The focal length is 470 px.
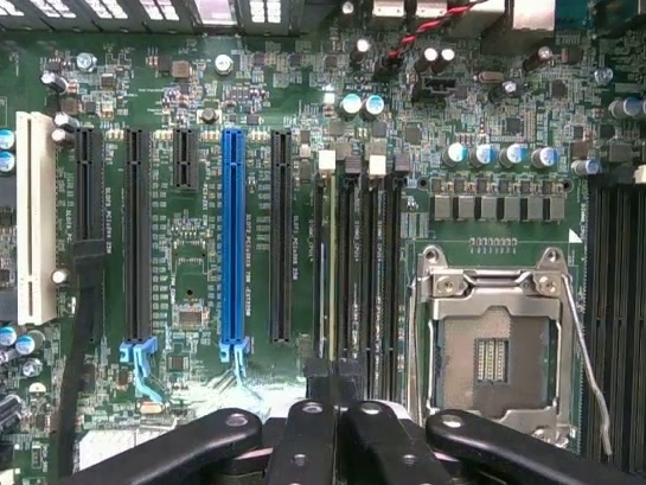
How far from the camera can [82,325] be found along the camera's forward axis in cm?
18.2

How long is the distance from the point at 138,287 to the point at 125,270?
0.042 feet

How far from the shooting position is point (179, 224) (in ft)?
0.657

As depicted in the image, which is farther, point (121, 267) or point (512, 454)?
point (121, 267)

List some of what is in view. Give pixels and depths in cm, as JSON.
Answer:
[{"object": "motherboard", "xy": [194, 285], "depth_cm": 20.2}, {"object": "ram", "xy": [332, 256], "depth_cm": 20.4}, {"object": "empty processor socket", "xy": [493, 350], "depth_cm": 21.5}]

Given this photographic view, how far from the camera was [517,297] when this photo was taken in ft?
0.691

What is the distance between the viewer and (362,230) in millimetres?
205

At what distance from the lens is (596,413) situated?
219 millimetres

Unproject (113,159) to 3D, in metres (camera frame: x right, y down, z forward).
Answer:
(-0.090, -0.036, 0.196)

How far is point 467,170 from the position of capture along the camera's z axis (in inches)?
8.29

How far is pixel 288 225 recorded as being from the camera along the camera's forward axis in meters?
0.202

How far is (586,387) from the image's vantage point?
0.220 meters

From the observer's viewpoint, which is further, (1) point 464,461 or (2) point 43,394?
(2) point 43,394

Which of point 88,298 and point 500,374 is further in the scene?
point 500,374

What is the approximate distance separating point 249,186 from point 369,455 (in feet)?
0.441

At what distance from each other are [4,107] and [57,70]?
0.091ft

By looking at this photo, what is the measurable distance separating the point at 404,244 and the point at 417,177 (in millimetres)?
31

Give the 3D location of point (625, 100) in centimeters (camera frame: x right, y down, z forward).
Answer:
(13.3, -6.3, 20.9)
